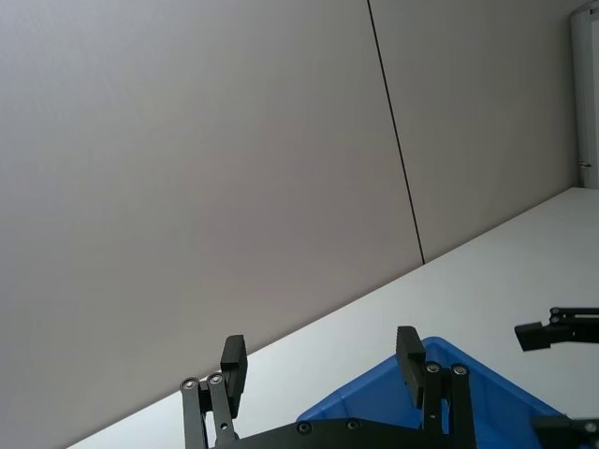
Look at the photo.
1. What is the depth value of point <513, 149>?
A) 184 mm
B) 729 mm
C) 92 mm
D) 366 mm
B
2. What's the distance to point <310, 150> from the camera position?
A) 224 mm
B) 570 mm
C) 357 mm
B
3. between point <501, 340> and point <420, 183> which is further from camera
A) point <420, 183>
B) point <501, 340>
A
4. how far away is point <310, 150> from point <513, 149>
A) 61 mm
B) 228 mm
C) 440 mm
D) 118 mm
C
